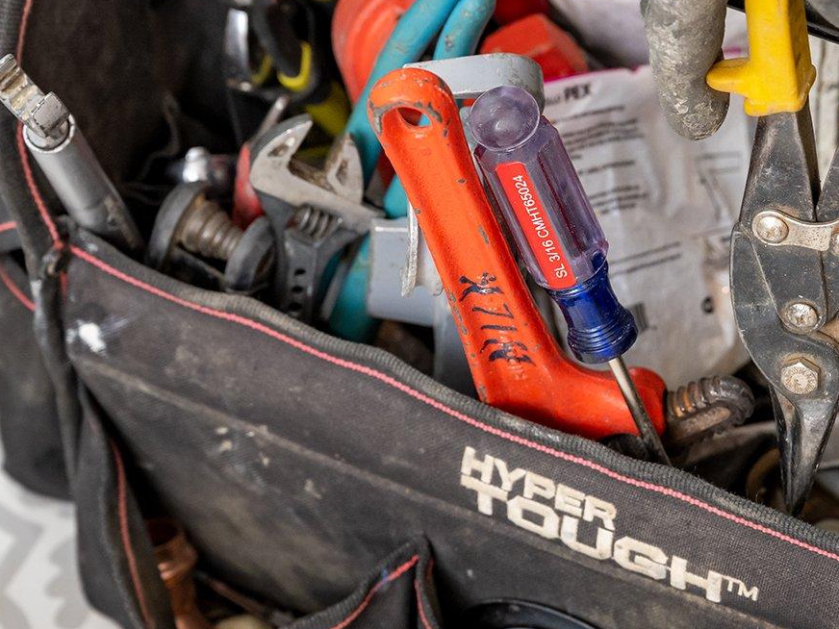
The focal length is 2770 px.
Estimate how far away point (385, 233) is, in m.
1.023
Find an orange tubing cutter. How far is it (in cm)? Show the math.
Position in the image: (490, 271)
Edges: (382, 79), (585, 438)
Size in the image = √((585 - 382)² + (438 - 79)²) = 412 px
Physical size ≈ 14.4 cm
Depth = focal length · physical size / size in the image = 2770 · 14.4 / 412 = 96.8 cm
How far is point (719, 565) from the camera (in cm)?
95.5
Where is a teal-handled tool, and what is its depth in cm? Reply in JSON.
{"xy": [408, 42], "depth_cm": 103.5}
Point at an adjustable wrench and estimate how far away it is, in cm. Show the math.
Position in the image: (308, 211)
Edges: (305, 116), (312, 319)
Size in the image = √((312 - 305)² + (319 - 116)²) = 203 px
Physical size ≈ 7.5 cm
Depth = focal length · physical size / size in the image = 2770 · 7.5 / 203 = 102.3 cm
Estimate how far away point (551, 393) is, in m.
0.995
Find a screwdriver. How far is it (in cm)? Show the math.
Position in the image: (558, 234)
Edges: (491, 90), (661, 460)
Size in the image = √((661 - 491)² + (460 - 90)²) = 407 px
Physical size ≈ 13.8 cm
Depth = focal length · physical size / size in the image = 2770 · 13.8 / 407 = 93.9 cm
